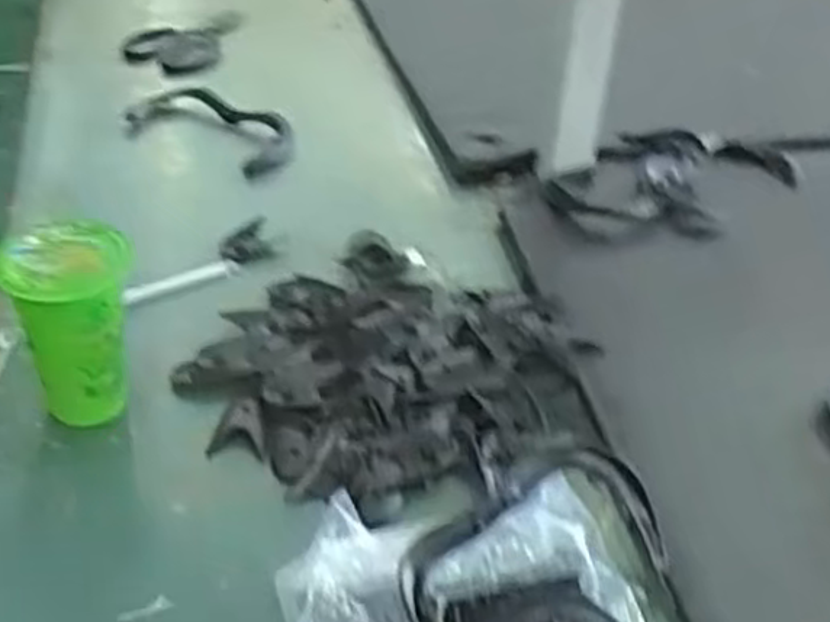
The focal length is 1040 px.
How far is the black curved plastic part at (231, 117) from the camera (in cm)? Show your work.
Edge pixels: (141, 100), (290, 159)
Real size ≈ 16.6 cm
Apparent size = √((290 - 141)² + (159 - 100)²) = 160 px
Distance = focal length × real size / apparent size = 1040 × 16.6 / 160 = 107.9 cm
